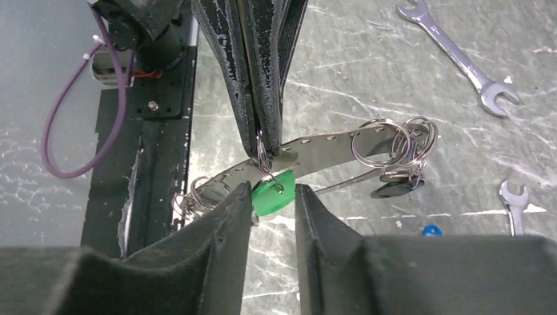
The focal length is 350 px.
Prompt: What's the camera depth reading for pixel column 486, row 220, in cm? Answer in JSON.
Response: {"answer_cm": 40.3}

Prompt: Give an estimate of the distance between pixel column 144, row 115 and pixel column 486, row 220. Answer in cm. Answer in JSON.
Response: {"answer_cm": 44.5}

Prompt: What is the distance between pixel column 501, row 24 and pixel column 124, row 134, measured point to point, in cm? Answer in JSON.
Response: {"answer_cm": 55.7}

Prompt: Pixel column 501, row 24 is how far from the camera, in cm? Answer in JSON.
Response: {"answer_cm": 49.4}

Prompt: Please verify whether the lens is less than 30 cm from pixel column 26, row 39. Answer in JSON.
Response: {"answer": false}

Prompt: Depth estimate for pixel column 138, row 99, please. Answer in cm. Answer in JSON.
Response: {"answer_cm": 46.9}

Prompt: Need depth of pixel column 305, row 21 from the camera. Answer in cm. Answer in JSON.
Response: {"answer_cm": 51.2}

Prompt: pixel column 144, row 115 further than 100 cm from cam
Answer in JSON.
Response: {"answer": false}

